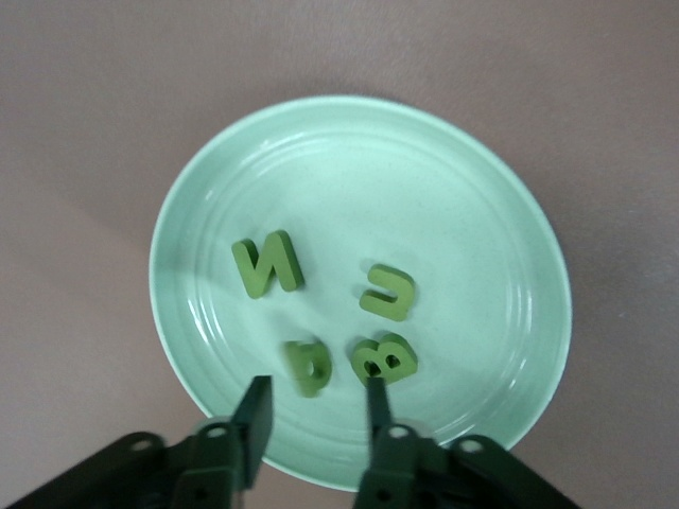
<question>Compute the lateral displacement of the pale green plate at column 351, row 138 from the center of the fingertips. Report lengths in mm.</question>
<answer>Right by 14 mm</answer>
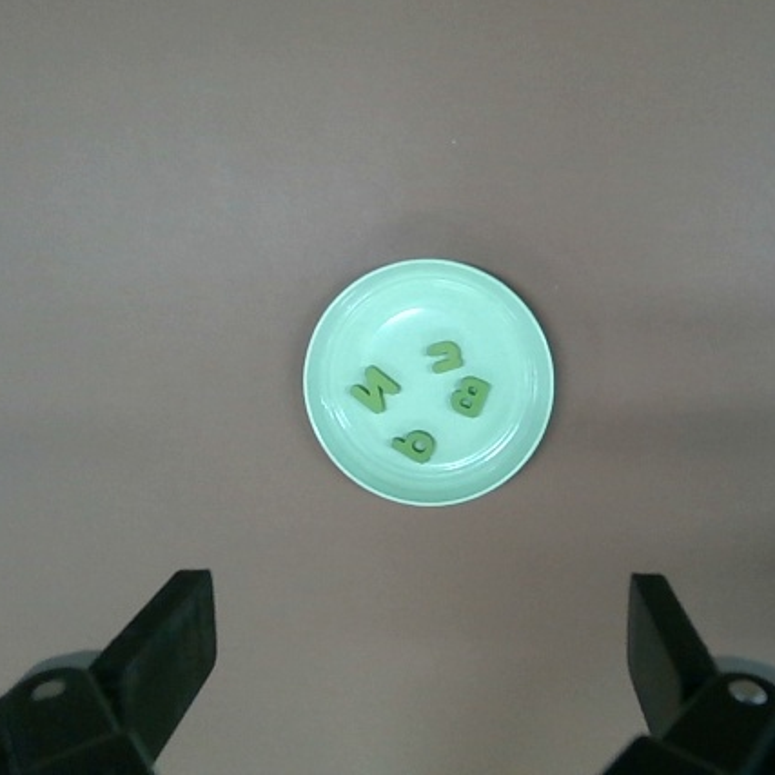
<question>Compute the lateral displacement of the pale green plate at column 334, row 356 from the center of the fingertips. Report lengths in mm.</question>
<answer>Left by 96 mm</answer>
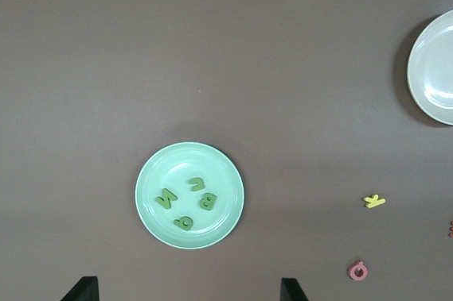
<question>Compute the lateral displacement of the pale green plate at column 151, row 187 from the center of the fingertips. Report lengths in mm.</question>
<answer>Left by 98 mm</answer>
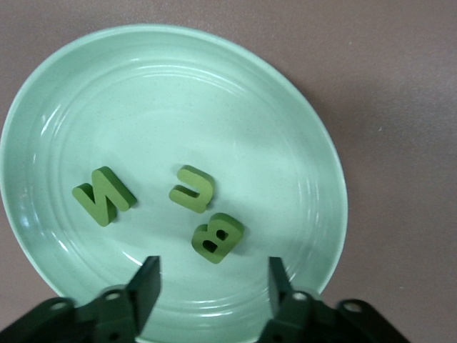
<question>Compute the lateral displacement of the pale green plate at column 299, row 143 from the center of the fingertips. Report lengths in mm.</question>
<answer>Right by 46 mm</answer>
